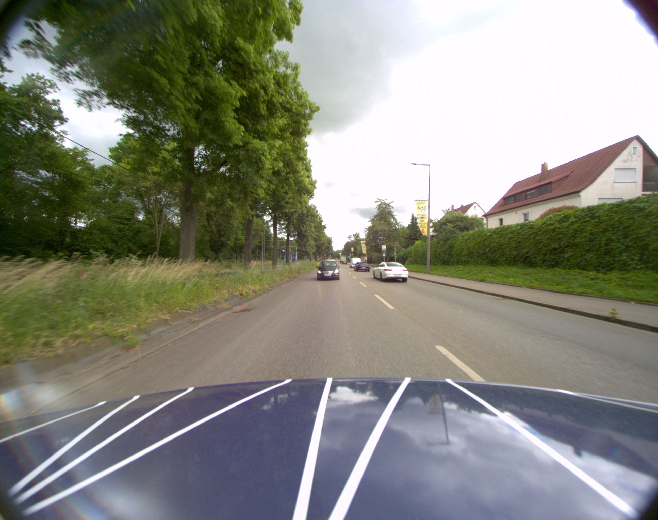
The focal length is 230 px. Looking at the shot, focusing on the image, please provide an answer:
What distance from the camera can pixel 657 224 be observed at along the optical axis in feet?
26.6

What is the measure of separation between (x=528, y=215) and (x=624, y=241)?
22771 millimetres

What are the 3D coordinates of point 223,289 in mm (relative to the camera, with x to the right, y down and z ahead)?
(-4073, 1012, 8803)

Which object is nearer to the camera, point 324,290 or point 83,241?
point 324,290

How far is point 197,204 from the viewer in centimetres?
916

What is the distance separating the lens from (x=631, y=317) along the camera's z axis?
20.0ft

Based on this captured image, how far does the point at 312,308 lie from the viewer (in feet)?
26.6

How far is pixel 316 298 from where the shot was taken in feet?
33.7

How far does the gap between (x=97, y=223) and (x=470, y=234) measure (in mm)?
31709

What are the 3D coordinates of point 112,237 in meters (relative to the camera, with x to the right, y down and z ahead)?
(-20.12, -2.34, 21.33)

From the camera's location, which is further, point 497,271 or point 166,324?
point 497,271

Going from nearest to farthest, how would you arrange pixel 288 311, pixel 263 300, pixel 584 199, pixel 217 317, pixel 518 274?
pixel 217 317 → pixel 288 311 → pixel 263 300 → pixel 518 274 → pixel 584 199

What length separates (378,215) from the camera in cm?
4778

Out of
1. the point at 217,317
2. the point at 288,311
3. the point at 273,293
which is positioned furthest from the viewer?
the point at 273,293

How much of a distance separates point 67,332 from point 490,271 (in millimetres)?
19705

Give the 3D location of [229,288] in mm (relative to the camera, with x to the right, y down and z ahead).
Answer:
(-3725, 973, 8571)

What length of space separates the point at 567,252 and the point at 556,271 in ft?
3.41

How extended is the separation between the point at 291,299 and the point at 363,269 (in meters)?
20.4

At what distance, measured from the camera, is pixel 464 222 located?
22465mm

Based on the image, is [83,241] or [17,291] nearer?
[17,291]

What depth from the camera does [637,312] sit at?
6529 mm

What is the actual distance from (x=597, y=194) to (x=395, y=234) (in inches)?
1073

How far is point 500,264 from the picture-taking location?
16542 millimetres
